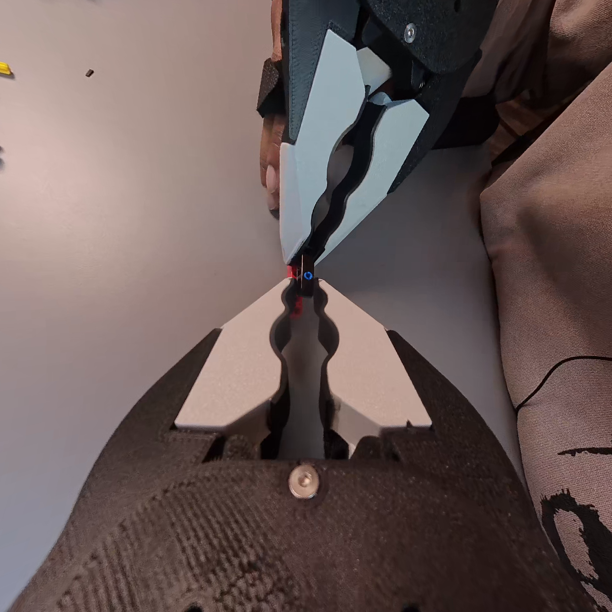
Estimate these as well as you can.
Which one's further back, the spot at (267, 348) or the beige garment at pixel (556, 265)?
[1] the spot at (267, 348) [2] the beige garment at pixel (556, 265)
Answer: [2]
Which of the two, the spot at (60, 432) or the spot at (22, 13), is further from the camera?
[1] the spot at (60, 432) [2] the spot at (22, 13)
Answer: [2]
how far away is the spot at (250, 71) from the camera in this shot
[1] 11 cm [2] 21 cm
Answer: [2]
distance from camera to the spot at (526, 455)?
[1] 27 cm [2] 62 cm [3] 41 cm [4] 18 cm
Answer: [4]
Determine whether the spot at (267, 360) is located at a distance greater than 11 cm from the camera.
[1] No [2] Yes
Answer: [1]
